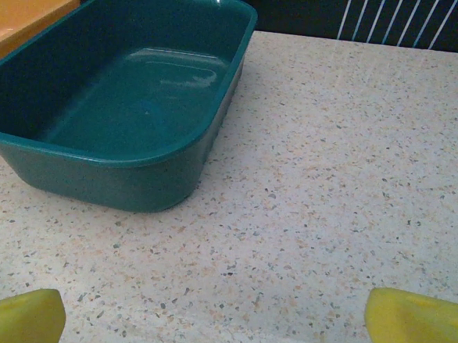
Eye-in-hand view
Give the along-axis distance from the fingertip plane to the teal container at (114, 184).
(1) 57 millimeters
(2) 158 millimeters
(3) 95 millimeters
3
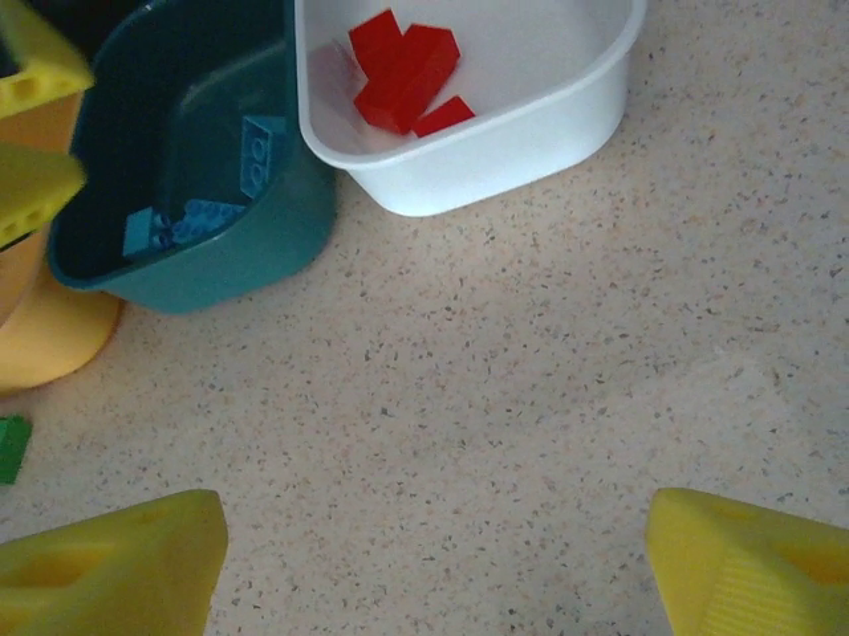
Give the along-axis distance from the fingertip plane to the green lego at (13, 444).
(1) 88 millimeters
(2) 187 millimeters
2
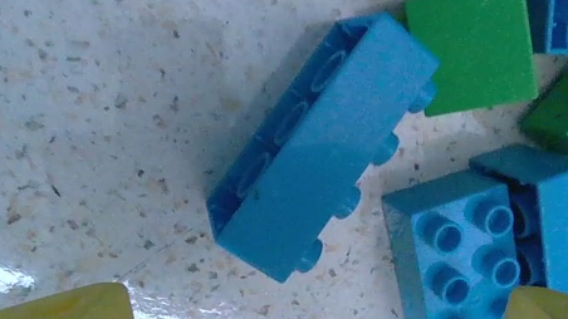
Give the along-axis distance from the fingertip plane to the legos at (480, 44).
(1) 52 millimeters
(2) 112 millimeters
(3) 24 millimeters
1
